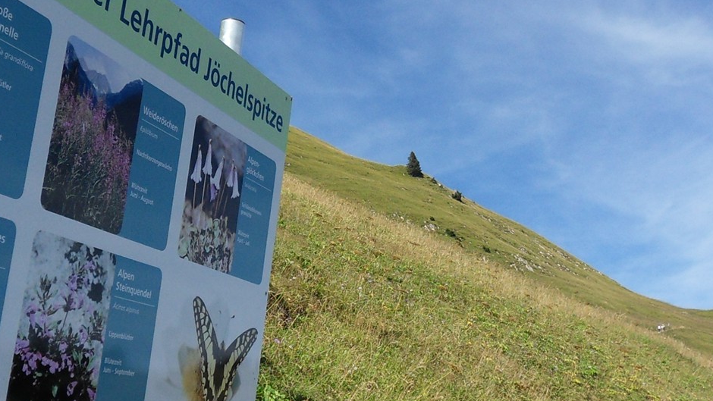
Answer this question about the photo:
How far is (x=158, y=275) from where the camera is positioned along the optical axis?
4096 mm

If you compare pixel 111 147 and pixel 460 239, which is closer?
pixel 111 147

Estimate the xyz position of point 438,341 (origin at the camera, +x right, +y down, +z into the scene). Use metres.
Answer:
(1.61, 2.77, 15.16)

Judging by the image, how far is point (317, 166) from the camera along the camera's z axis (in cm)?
6725

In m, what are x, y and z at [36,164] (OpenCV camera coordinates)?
(-1.35, -0.15, 3.25)

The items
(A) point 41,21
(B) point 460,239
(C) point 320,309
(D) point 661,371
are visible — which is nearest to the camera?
(A) point 41,21

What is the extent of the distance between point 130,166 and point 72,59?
0.64 m

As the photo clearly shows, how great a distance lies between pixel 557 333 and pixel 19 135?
20.7m

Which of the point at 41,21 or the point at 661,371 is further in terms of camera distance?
the point at 661,371

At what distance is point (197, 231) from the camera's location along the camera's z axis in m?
4.49

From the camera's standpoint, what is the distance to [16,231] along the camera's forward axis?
3.15 metres

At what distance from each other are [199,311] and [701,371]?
2849 cm

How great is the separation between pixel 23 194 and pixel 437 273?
18575 millimetres

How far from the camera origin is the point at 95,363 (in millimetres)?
3635

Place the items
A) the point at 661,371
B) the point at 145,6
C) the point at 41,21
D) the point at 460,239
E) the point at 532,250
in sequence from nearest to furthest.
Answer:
the point at 41,21 < the point at 145,6 < the point at 661,371 < the point at 460,239 < the point at 532,250

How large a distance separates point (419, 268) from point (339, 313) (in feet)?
23.5

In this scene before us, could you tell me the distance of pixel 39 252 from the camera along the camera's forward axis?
3274mm

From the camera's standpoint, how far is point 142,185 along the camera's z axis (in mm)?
4001

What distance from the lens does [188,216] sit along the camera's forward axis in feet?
14.5

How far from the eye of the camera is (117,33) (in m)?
3.84

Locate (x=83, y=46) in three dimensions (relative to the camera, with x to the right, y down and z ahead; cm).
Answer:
(-128, -73, 358)

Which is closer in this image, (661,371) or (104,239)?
(104,239)

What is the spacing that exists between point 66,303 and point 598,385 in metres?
18.0
